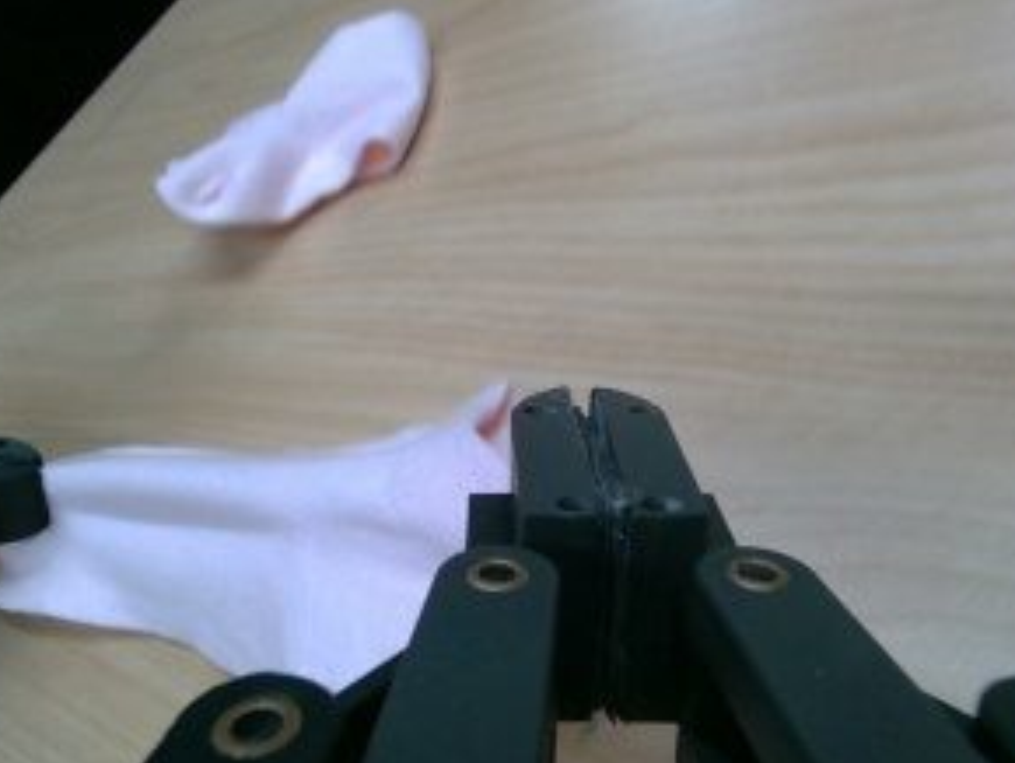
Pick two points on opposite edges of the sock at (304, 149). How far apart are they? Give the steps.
True size ≈ 10.3 cm
Endpoints: (211, 224), (426, 51)
Apparent size = √((426 - 211)² + (224 - 51)²) = 276 px
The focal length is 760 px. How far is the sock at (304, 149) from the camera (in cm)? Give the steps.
Depth = focal length × true size / apparent size = 760 × 10.3 / 276 = 28.4 cm
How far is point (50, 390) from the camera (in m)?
0.296
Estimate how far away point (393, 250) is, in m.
0.236
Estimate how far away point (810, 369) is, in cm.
14.4
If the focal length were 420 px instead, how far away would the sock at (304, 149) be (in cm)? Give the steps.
Depth = focal length × true size / apparent size = 420 × 10.3 / 276 = 15.7 cm
